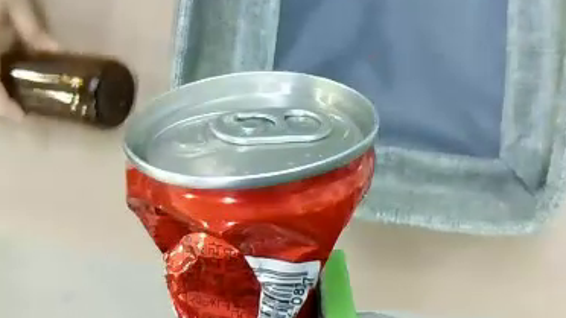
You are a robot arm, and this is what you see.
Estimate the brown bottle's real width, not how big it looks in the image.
Around 5 cm.

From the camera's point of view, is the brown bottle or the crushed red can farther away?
The brown bottle.

